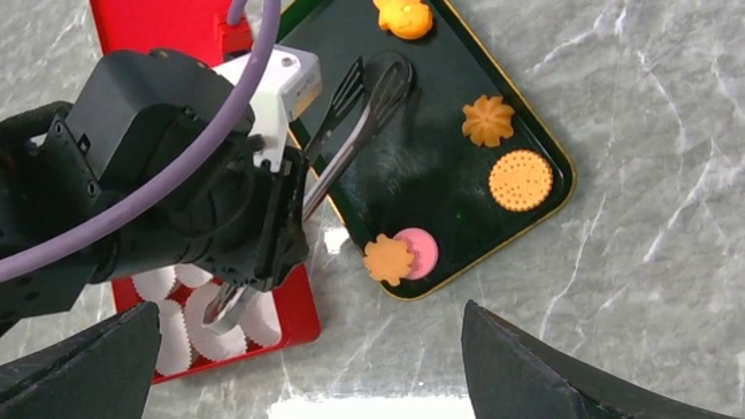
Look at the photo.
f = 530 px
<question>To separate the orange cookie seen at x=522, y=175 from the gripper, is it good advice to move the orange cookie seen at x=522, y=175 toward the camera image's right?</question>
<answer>yes</answer>
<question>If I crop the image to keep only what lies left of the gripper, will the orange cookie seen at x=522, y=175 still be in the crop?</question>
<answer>no</answer>
